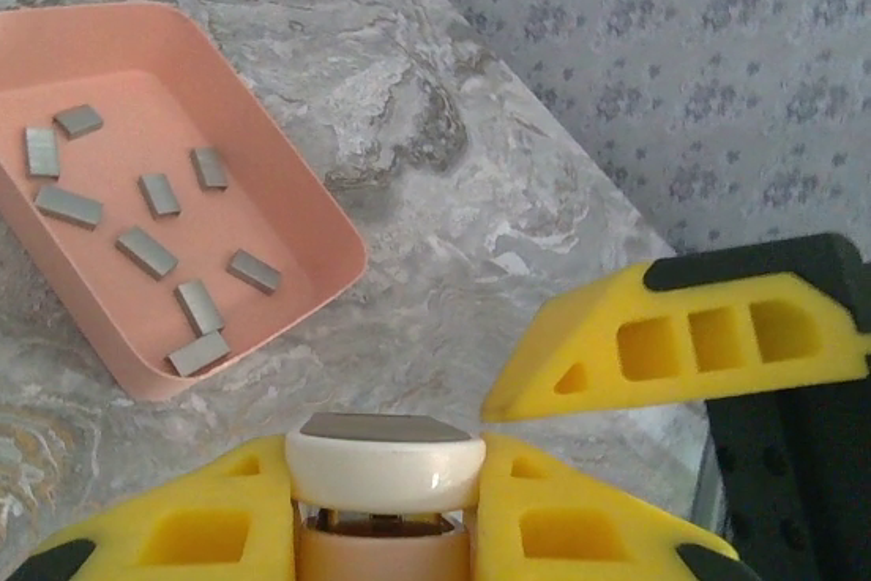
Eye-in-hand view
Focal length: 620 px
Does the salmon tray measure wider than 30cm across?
No

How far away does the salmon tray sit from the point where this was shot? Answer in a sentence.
The depth is 32.9cm.

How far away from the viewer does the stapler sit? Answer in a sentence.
I'd say 7.2cm.

